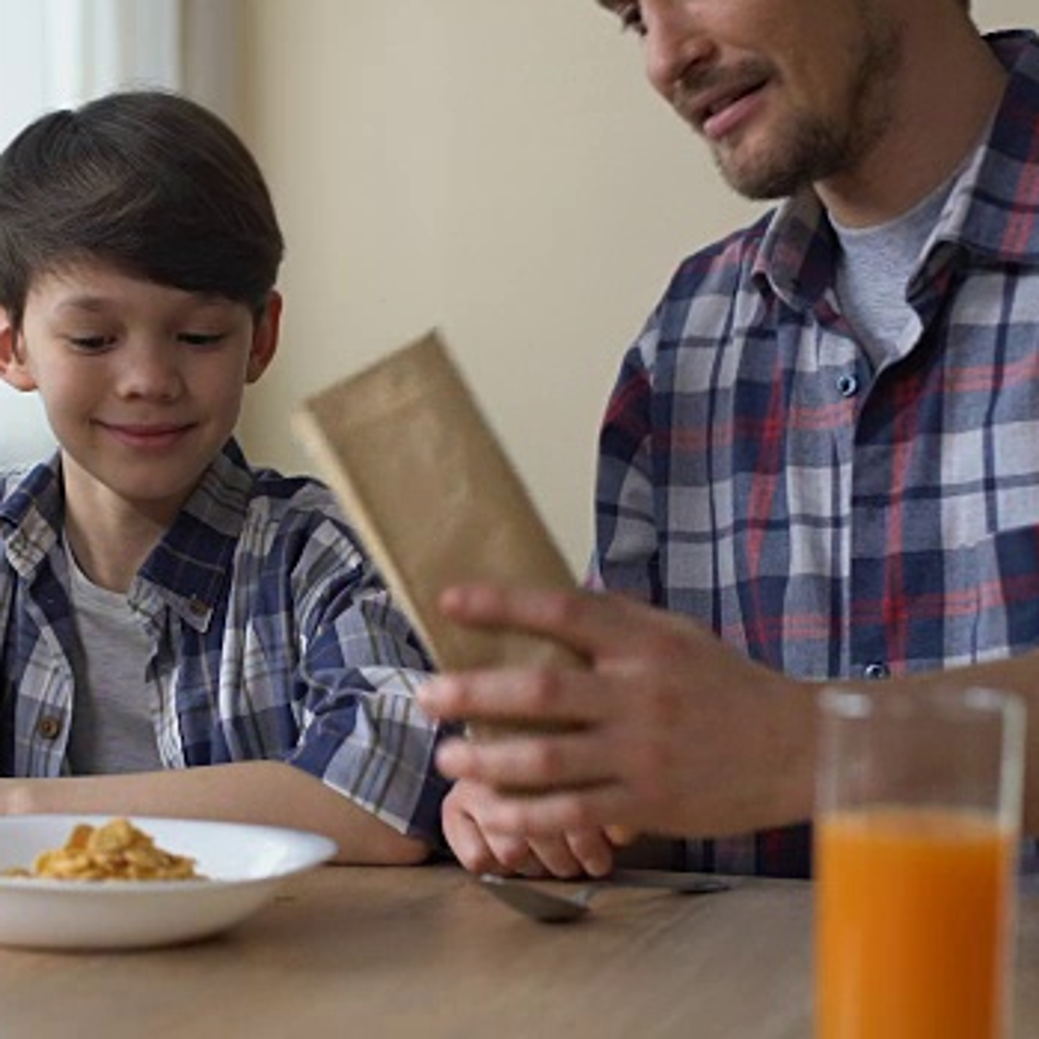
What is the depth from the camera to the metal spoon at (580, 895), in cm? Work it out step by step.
Edge pixels: (485, 891), (732, 887)
Actual size parallel to the image plane ~ 13.7 cm
Size in the image = sqrt((732 - 485)**2 + (891 - 887)**2) = 247 px
Focal length ~ 2380 px
Depth = focal length * actual size / size in the image = 2380 * 13.7 / 247 = 132.0 cm
